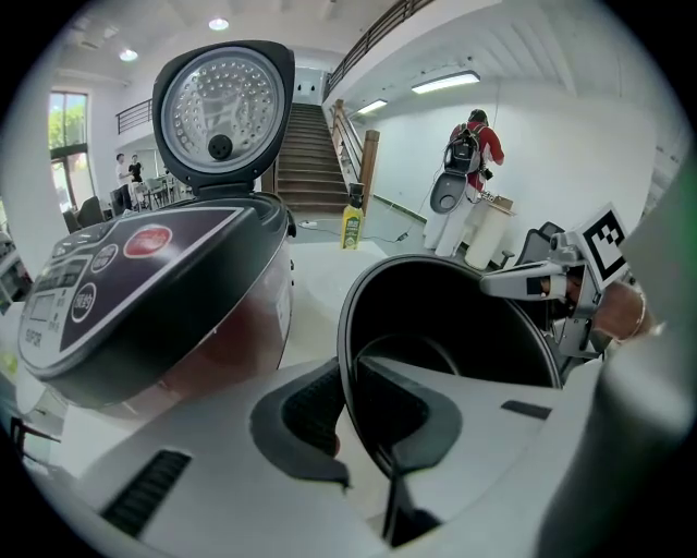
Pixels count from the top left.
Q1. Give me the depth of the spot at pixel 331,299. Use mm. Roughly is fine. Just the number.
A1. 324

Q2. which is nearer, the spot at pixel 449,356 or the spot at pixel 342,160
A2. spot at pixel 449,356

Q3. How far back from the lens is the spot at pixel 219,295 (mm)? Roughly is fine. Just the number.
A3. 65

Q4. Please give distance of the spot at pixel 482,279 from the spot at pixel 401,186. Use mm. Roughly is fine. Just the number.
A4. 3663

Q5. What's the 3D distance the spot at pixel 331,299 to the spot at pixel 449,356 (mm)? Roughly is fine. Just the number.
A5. 225

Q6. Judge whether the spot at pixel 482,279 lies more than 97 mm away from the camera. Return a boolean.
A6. True

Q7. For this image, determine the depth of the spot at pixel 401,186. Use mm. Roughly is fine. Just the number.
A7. 3126

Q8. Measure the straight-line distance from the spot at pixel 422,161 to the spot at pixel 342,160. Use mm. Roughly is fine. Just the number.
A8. 1532

